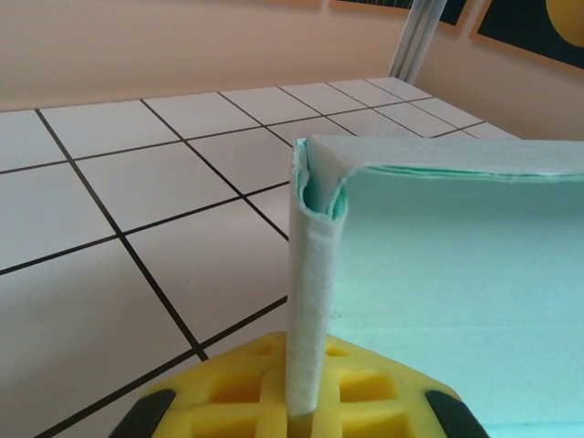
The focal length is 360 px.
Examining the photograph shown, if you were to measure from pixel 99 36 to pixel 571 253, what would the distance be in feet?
1.419

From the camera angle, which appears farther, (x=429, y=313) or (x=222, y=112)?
(x=222, y=112)

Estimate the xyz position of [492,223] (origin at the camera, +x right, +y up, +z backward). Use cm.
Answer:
(5.2, -0.1, -9.2)

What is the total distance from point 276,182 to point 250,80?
25.3 cm

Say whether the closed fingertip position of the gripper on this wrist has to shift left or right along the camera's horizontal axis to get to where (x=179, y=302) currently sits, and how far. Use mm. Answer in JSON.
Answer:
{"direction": "left", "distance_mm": 66}

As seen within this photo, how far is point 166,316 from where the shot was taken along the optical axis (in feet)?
0.656

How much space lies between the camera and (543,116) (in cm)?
58.6

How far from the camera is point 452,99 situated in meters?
0.690

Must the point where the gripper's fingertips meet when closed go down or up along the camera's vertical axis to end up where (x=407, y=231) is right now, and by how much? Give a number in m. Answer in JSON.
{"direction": "up", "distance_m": 0.032}

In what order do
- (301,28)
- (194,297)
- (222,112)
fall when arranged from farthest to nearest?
(301,28) > (222,112) > (194,297)

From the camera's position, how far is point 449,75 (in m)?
0.683

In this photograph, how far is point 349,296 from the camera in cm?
10.0

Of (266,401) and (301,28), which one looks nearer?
(266,401)

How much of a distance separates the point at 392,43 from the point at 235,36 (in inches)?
14.08

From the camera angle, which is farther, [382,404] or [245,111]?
[245,111]

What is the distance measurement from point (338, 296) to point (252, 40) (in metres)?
0.472

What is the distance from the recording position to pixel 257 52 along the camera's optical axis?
0.501m

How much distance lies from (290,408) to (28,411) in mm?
152

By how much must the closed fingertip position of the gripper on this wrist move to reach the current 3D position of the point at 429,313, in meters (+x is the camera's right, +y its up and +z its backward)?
(0.040, 0.007, -0.014)

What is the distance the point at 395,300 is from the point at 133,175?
9.96 inches

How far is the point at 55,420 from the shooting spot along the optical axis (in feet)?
0.497

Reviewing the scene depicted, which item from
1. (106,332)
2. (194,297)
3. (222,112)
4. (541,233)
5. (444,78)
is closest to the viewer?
(541,233)

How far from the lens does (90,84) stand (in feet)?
1.258

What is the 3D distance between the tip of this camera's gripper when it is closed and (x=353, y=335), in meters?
0.021

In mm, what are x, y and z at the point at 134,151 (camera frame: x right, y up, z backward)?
(-138, 61, -318)

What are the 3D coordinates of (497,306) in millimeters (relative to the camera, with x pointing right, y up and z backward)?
(64, -26, -110)

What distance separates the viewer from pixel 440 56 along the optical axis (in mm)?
688
